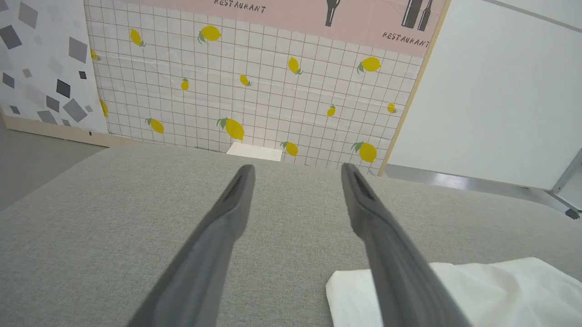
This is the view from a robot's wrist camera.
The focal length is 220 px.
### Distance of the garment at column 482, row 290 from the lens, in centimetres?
26.5 centimetres

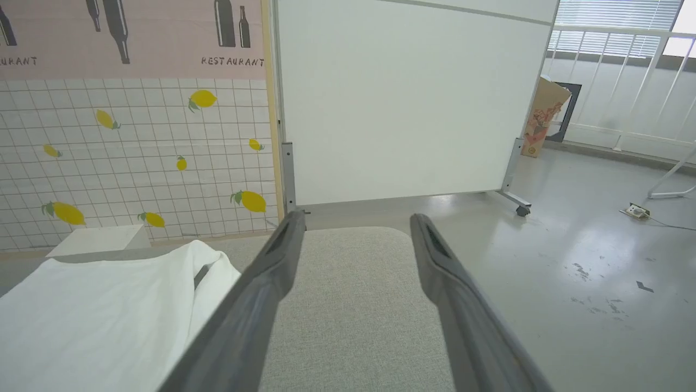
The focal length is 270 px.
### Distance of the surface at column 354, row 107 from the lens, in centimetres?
108.9 centimetres

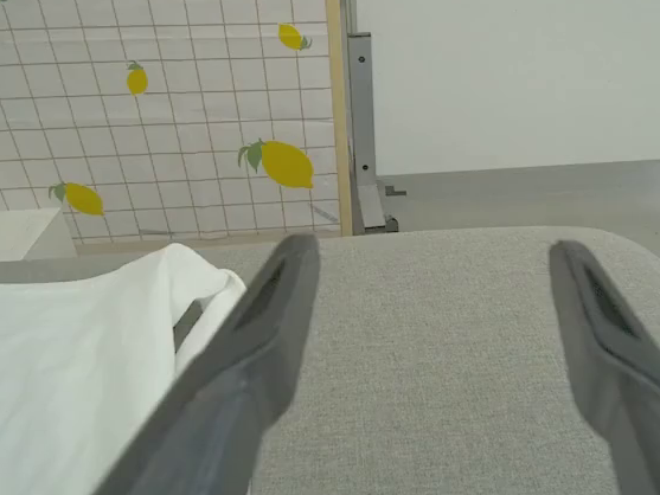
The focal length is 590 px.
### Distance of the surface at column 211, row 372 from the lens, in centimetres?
8.0 centimetres

